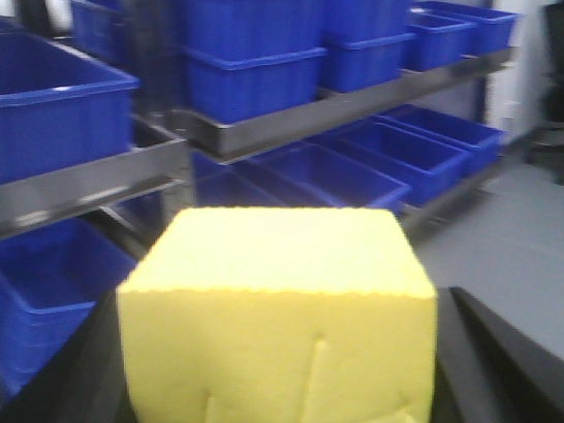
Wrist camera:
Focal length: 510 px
Question: Range to the surface at (10, 103) (centimeters)? Round it. Tell me briefly.
Answer: 86 centimeters.

Question: Assess if the surface at (235, 388) is at a larger distance from the camera than the surface at (226, 150).
Answer: No.

Question: What's the range from the camera to the surface at (392, 20) (centimeters)? Round it. Answer in a sentence.
Answer: It's roughly 155 centimeters from the lens.

